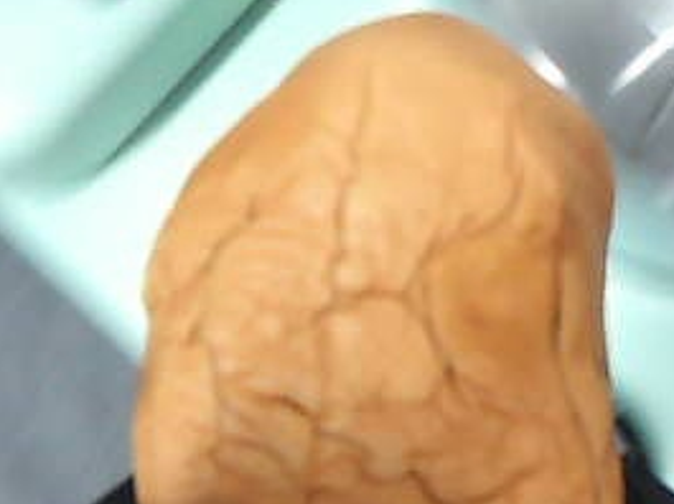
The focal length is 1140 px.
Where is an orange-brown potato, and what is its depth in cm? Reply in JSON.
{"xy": [380, 482], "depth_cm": 9.9}
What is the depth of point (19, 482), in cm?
33.6
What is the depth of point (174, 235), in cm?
11.3
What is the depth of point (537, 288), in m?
0.11
